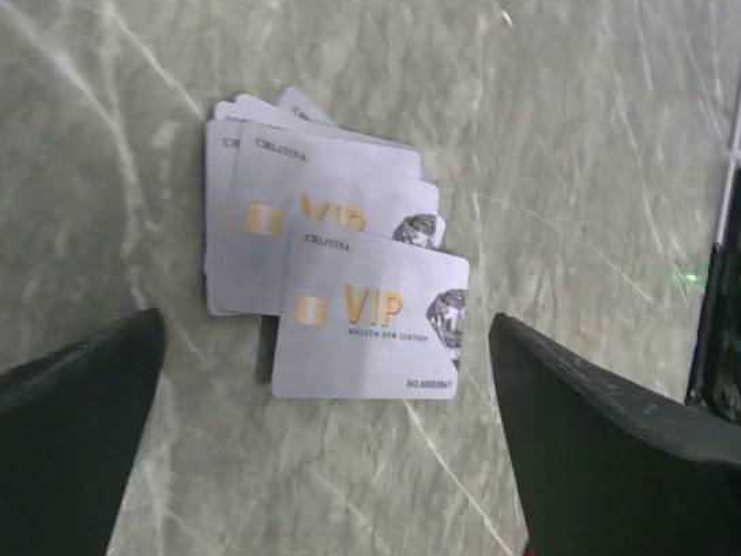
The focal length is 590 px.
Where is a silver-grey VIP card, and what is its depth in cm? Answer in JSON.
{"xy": [371, 334], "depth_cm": 20.1}
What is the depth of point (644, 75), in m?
0.36
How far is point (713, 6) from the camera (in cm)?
44.4
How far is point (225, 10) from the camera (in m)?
0.17
